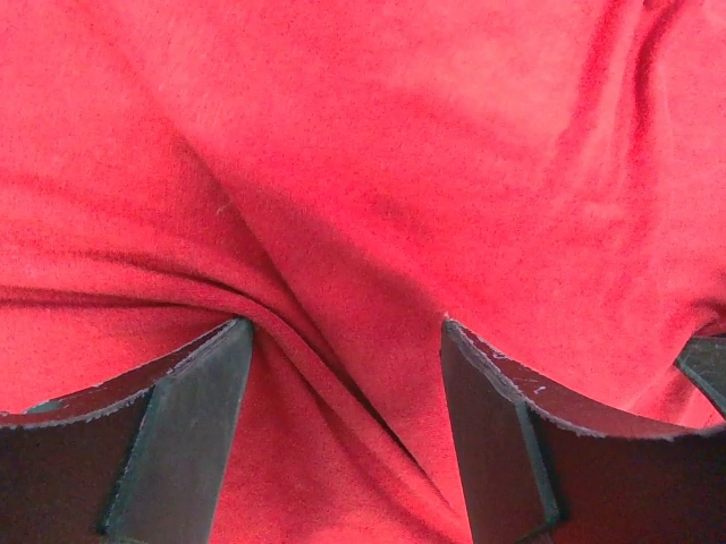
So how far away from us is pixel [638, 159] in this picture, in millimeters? approximately 214mm
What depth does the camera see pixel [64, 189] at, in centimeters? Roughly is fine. approximately 13cm
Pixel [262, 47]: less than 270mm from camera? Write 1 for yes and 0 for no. 1
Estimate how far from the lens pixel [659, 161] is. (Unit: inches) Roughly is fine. approximately 8in
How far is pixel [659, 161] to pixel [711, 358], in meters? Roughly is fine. approximately 0.10m
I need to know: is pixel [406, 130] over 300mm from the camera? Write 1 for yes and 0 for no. 0
